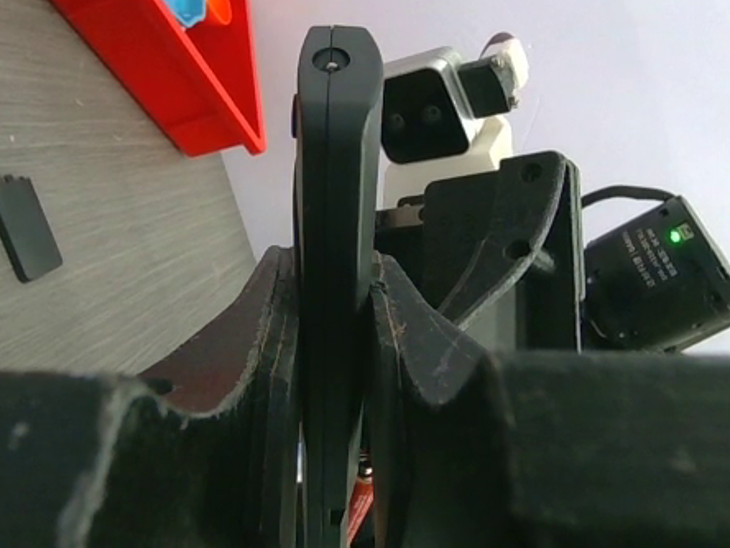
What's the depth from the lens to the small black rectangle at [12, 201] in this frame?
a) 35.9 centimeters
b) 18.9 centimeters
a
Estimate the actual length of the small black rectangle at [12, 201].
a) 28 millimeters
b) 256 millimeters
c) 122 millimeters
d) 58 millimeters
d
